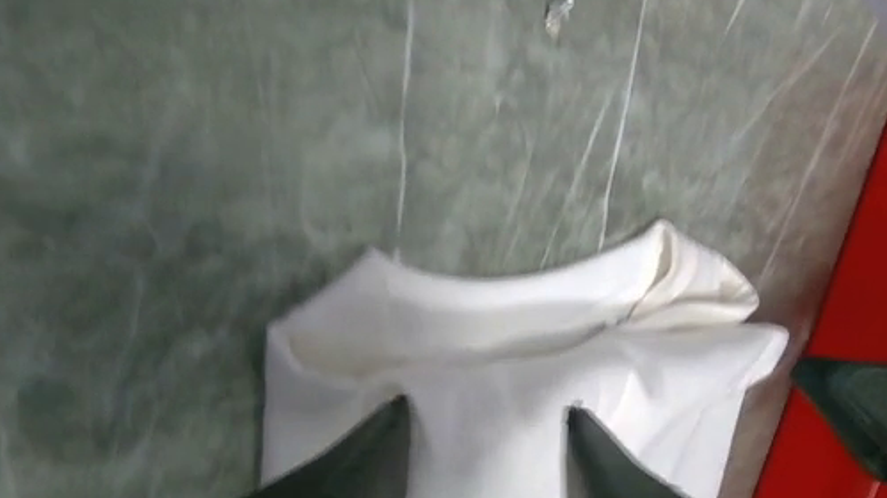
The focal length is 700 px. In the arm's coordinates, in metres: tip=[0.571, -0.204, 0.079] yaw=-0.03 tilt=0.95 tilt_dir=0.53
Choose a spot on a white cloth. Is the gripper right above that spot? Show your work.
White cloth: at (633, 333)
Going straight down, the gripper lands at: (327, 344)
Gap right in the picture: about 0.126 m
Gap up in the picture: about -0.035 m
Picture right, in the arm's axes = (cos(yaw), sin(yaw)) = (cos(-0.03), sin(-0.03)) = (1.000, -0.030)
Picture up, in the arm's axes = (-sin(yaw), cos(yaw)) = (0.030, 1.000)
Move = gap right * picture right + gap up * picture up = 0.126 * (1.000, -0.030) + (-0.035) * (0.030, 1.000) = (0.125, -0.039) m
New position = tip + move = (0.571, -0.204) + (0.125, -0.039) = (0.696, -0.243) m
Distance to move = sqrt(0.125^2 + (-0.039)^2) = 0.131 m
Lined up (within 0.02 m)? 0.131 >= 0.02, so no
